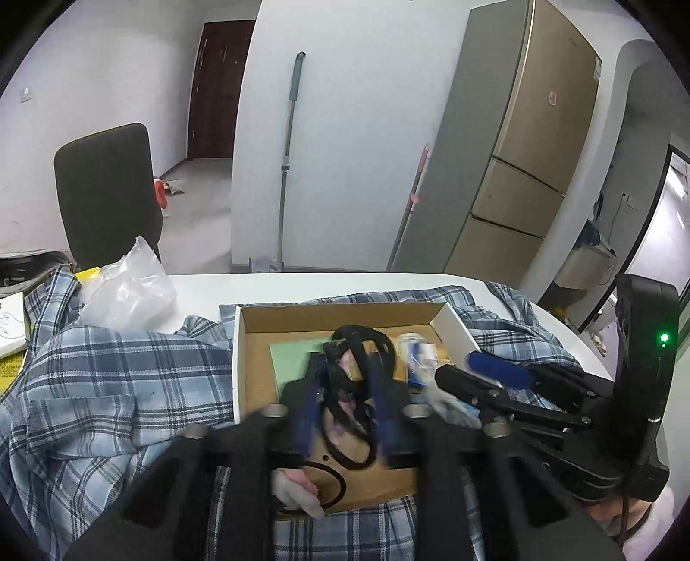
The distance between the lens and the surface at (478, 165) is 84.3 centimetres.
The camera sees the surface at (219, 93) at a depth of 250.4 centimetres.
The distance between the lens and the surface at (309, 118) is 98.6 centimetres.
